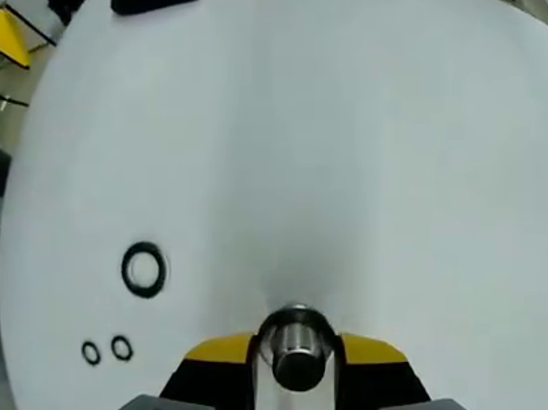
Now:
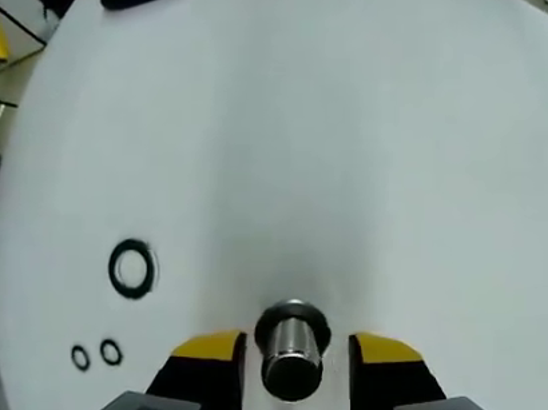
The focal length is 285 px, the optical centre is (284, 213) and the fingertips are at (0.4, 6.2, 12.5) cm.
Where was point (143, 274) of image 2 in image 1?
[155, 275]
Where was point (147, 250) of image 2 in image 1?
[159, 252]
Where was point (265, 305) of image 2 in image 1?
[271, 308]
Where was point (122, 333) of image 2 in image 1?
[133, 330]
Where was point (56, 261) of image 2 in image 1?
[67, 260]
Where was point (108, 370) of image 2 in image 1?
[119, 365]
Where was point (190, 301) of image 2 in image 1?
[197, 300]
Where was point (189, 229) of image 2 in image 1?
[198, 234]
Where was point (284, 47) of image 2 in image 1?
[290, 62]
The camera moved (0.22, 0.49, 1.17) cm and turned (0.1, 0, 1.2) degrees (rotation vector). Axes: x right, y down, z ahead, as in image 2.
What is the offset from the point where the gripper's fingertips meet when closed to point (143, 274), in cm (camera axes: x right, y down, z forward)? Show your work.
In image 1: (155, 275)
Lens distortion: too large to triangulate
Depth ≈ 14.3 cm
Right of the camera ≈ -7.9 cm
Down from the camera ≈ 3.4 cm
From the fingertips = (right, down, depth) - fingertips = (-7.9, 3.4, 14.3) - (0.4, 6.2, 12.5) = (-8.3, -2.8, 1.8) cm
Would the fingertips close on that exact spot? no
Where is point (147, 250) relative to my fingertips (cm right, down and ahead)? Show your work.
In image 1: (159, 252)
Lens distortion: too large to triangulate
Depth ≈ 14.6 cm
Right of the camera ≈ -7.7 cm
Down from the camera ≈ 2.1 cm
From the fingertips = (right, down, depth) - fingertips = (-7.7, 2.1, 14.6) - (0.4, 6.2, 12.5) = (-8.1, -4.1, 2.1) cm
Would the fingertips close on that exact spot? no
